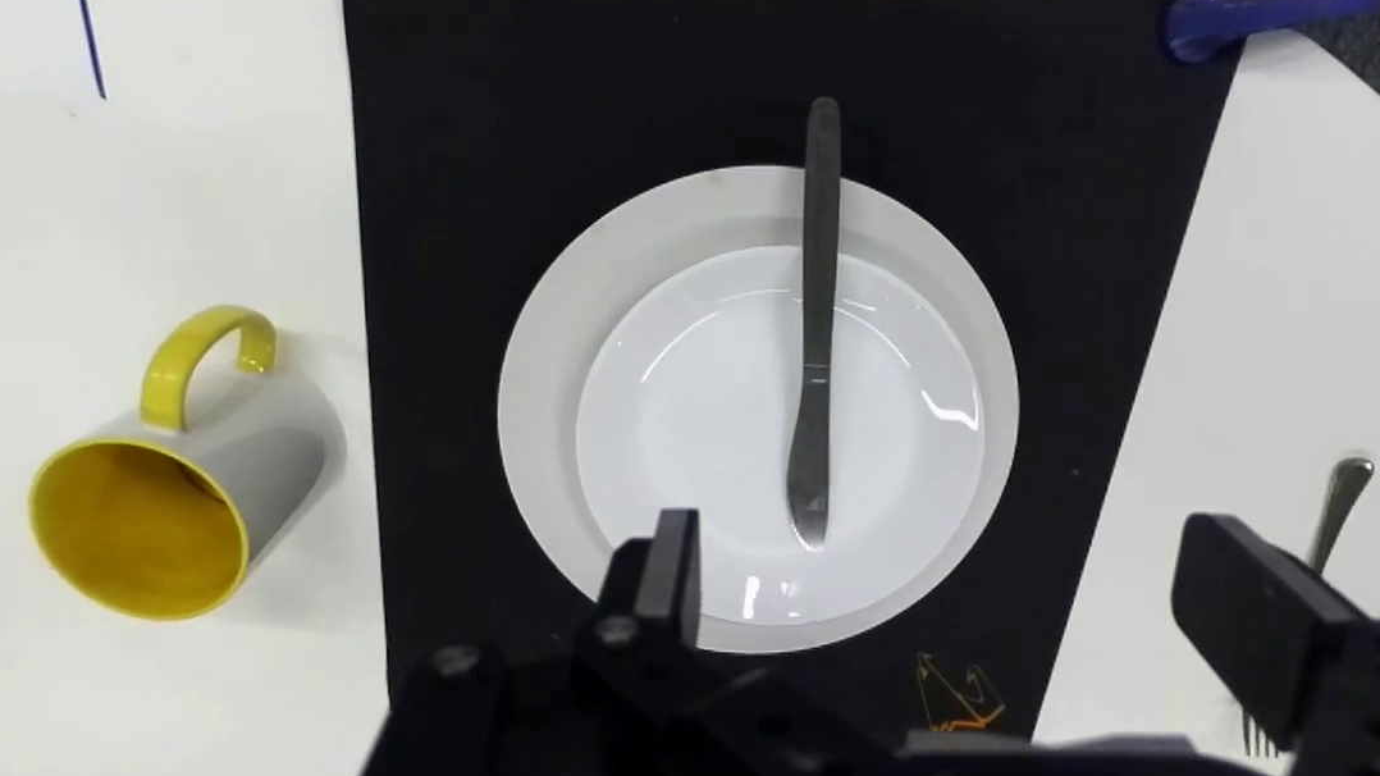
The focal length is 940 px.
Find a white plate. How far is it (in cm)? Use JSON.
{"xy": [704, 233], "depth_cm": 38.7}
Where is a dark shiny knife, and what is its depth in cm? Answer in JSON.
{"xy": [823, 156], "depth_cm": 36.0}
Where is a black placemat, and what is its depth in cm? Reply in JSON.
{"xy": [556, 90], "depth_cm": 37.9}
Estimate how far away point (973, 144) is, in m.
0.394
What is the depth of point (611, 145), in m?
0.389
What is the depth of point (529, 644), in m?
0.491
